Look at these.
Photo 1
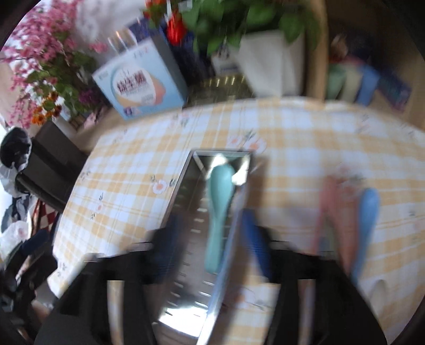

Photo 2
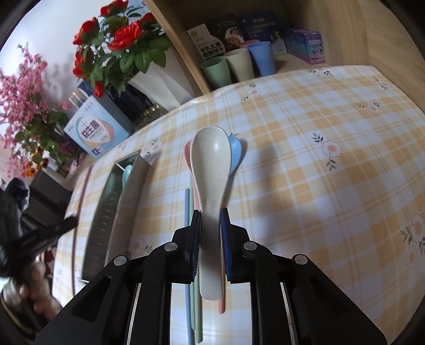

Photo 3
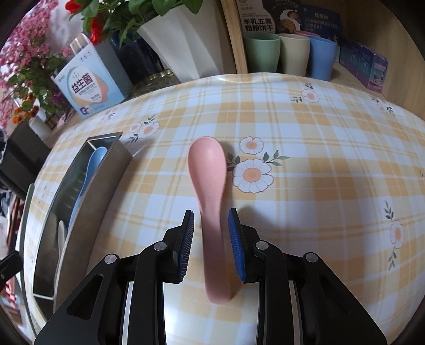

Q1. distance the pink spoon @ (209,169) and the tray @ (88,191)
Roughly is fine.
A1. Approximately 5 in.

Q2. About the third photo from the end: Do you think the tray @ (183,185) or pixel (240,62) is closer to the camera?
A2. The tray @ (183,185).

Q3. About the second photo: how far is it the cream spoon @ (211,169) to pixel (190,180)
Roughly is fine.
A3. Approximately 5 in.

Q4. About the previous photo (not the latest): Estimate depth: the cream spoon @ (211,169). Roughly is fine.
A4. Approximately 6 in.

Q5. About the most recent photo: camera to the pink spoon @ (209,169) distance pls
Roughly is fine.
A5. Approximately 6 in.

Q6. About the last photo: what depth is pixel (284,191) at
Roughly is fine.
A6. Approximately 5 in.

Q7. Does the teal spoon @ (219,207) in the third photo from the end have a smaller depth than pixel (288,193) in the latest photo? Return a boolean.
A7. False

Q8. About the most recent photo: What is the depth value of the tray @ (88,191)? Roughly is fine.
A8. Approximately 5 in.

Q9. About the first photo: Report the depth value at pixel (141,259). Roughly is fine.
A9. Approximately 3 in.

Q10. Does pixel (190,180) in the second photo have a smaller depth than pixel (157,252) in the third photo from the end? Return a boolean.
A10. False

